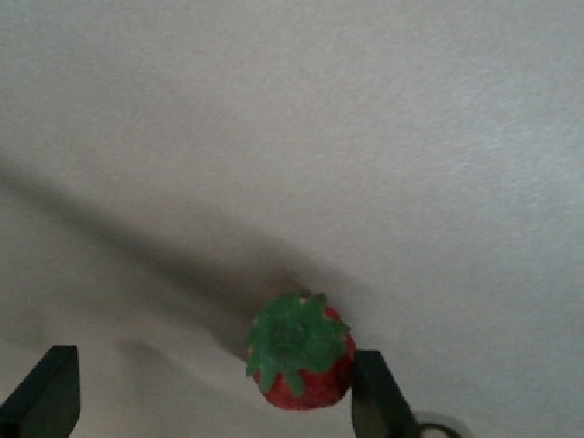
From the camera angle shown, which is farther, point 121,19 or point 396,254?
point 396,254

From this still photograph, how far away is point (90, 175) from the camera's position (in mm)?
154

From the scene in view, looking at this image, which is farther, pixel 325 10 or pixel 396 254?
pixel 396 254

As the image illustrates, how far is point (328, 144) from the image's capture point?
0.157 m

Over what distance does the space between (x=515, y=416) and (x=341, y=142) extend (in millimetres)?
106

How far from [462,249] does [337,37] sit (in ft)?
0.239

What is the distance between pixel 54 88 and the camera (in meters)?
0.147

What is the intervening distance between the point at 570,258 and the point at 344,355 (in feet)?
0.250

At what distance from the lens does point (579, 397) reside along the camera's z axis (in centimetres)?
18.4

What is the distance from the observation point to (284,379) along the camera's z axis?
0.147m

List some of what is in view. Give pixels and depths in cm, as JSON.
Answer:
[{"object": "small red strawberry", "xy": [300, 352], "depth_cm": 14.8}]

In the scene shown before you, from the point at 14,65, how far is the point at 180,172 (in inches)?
2.18

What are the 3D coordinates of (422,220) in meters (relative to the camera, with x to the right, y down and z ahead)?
(0.038, 0.000, 0.165)

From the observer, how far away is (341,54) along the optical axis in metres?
0.150

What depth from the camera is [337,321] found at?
155 mm

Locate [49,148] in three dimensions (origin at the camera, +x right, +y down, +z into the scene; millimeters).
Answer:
(-70, -20, 152)

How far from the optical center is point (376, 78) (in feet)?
0.500
